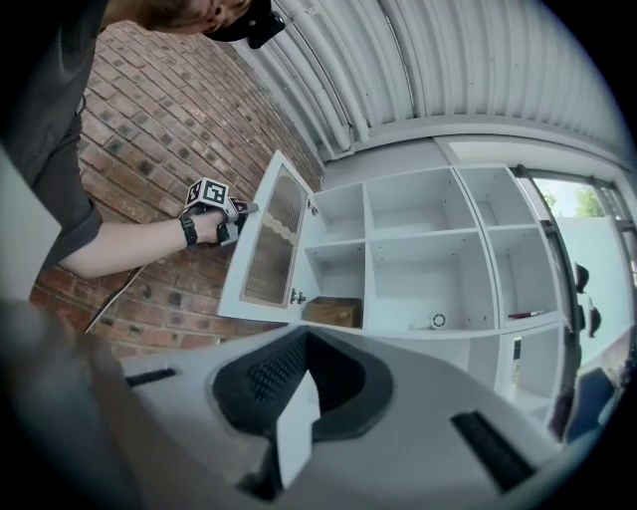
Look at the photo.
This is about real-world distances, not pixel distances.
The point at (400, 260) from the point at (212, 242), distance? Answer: Around 28.0 inches, point to point.
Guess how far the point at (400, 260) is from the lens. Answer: Somewhere near 24.6 inches.
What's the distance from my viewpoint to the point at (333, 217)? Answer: Its depth is about 36.0 inches.
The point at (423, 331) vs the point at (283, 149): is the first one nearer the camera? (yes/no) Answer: yes
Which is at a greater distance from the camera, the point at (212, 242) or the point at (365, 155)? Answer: That would be the point at (365, 155).
